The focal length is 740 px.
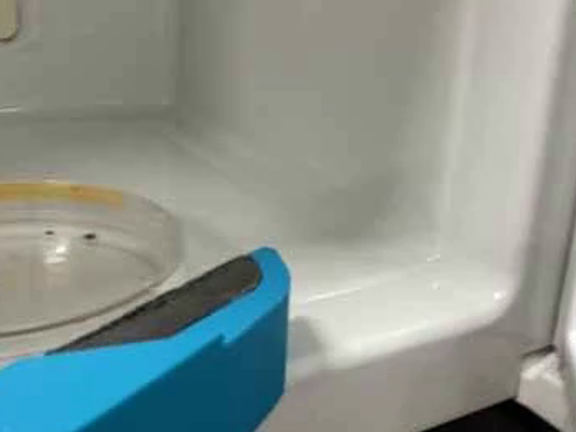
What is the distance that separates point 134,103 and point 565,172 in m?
0.261

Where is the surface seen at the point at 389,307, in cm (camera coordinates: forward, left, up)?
(21.9, -3.0, -2.7)

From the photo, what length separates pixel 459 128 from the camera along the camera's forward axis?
230mm

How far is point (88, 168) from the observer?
0.329 m

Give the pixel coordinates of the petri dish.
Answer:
[10, 341]

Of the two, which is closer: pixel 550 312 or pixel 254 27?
pixel 550 312

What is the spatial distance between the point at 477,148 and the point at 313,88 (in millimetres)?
90

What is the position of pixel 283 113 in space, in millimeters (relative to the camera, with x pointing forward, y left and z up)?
(316, 2, 44)

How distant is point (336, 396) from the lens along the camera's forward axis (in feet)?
0.643

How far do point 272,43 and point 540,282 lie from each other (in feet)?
0.513

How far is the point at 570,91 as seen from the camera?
200mm

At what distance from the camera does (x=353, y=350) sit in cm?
19.8

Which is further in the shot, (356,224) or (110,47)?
(110,47)

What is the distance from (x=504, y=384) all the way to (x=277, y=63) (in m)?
0.161

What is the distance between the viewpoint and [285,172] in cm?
31.6

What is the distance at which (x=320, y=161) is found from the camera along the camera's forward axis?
296 mm

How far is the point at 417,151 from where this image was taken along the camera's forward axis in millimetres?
247

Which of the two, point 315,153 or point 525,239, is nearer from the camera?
point 525,239
